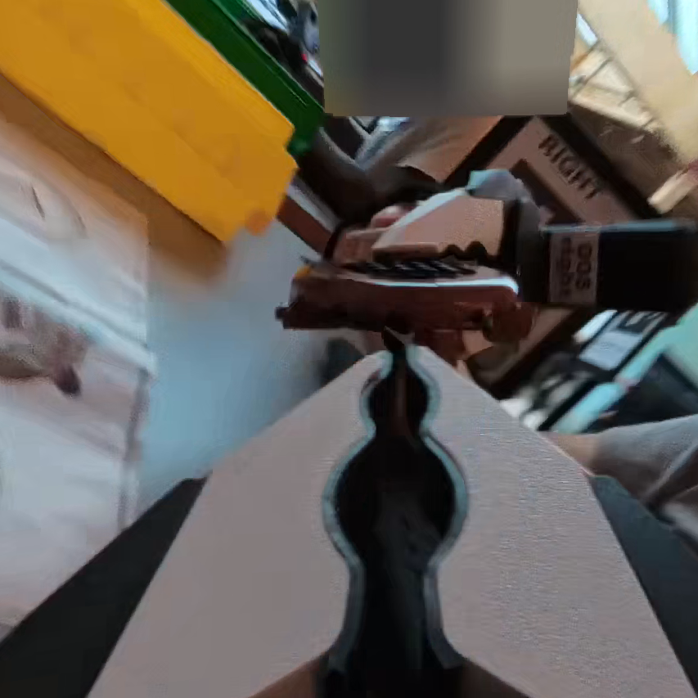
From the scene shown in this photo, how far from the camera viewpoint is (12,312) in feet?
1.028

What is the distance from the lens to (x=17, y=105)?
0.532 meters

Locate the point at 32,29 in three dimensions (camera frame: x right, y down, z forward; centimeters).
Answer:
(-23.3, -23.3, 54.8)

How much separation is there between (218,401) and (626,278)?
241mm

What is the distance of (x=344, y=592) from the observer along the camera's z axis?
0.248 feet

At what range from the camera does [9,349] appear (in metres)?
0.298

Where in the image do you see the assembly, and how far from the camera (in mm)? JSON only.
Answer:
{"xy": [385, 303], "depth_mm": 198}

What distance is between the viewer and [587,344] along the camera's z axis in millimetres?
1134

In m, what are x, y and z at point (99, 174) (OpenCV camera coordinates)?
(-0.189, -0.128, 0.547)

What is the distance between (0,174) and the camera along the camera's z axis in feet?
1.412

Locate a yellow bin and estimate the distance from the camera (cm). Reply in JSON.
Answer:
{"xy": [96, 53], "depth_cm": 55.5}

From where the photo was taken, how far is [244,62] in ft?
2.860

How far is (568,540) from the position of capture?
0.264 feet
